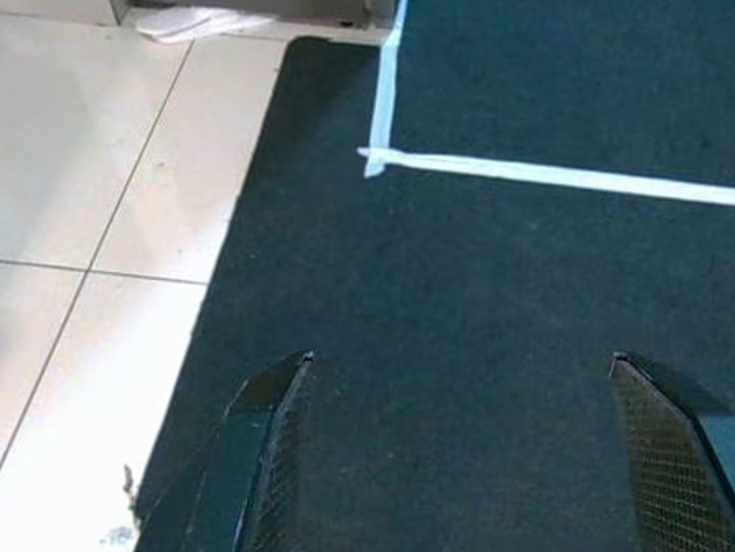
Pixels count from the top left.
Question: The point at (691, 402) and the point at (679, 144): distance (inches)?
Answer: 43.2 in

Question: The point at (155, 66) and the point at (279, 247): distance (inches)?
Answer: 17.8 in

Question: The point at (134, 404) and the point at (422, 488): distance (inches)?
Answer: 14.0 in

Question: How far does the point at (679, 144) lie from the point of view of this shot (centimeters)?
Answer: 105.7 cm

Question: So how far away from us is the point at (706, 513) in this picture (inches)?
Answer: 3.0 in

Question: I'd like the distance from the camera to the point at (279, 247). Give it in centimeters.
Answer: 93.9 cm

